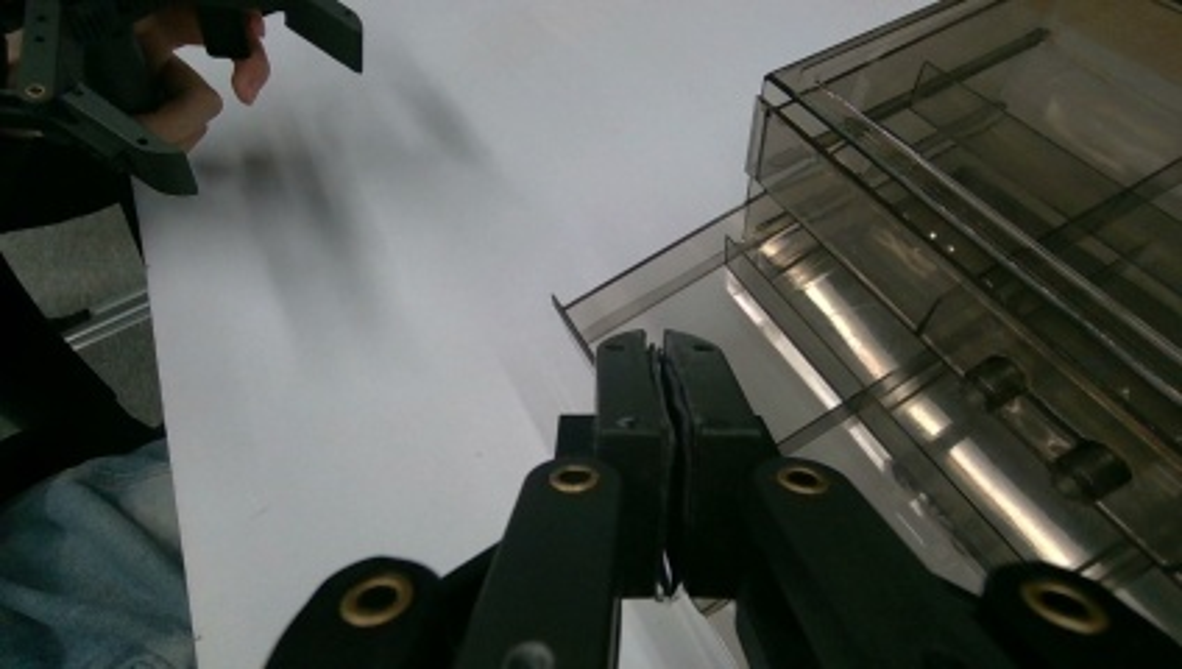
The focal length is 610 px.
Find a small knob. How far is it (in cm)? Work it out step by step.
Pixel: (1088, 469)
Edge pixels: (1062, 489), (1113, 455)
Apparent span = √((1113 - 1062)² + (489 - 455)²) = 61 px
Physical span ≈ 1.2 cm
Distance = focal length · physical span / apparent span = 610 · 1.2 / 61 = 12.0 cm
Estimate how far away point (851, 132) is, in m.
0.167
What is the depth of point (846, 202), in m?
0.176
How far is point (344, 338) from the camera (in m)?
0.283
